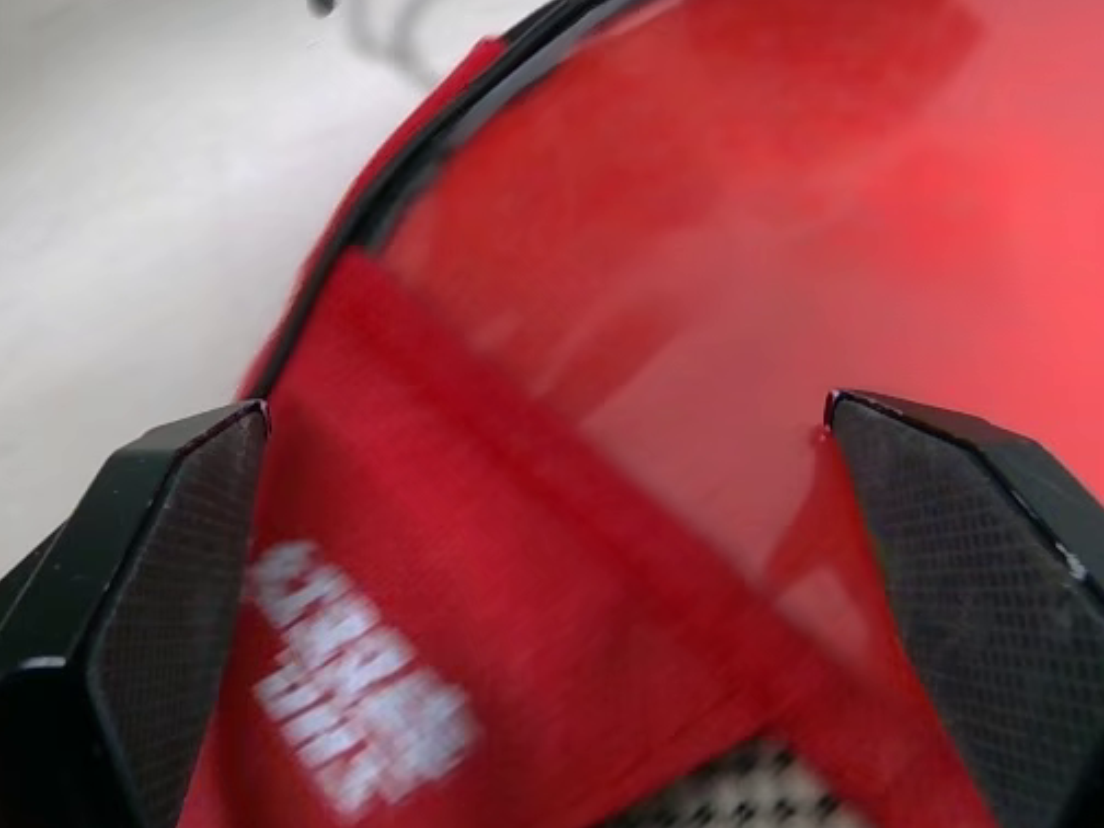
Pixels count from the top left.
grip width for the white logo near [373, 723]	17 millimetres
est. length of the white logo near [373, 723]	32 millimetres
the white logo near [373, 723] range from camera	96 millimetres
